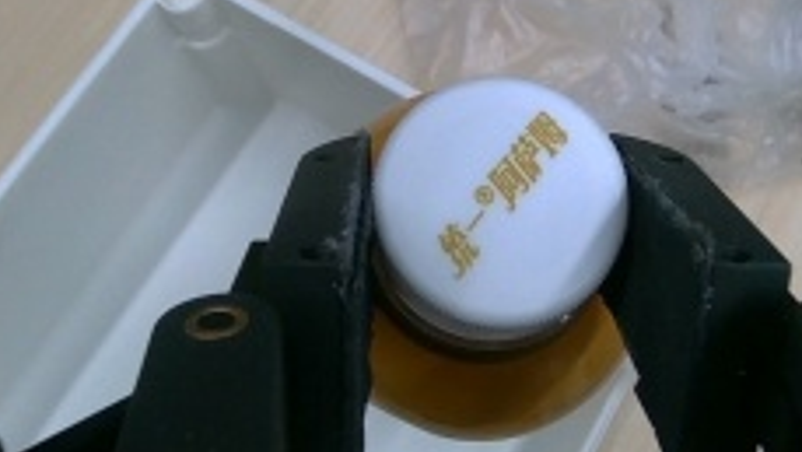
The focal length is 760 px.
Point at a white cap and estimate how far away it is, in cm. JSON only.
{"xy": [499, 176], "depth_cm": 9.1}
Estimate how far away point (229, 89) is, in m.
0.320
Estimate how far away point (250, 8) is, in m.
0.262
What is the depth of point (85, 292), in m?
0.312
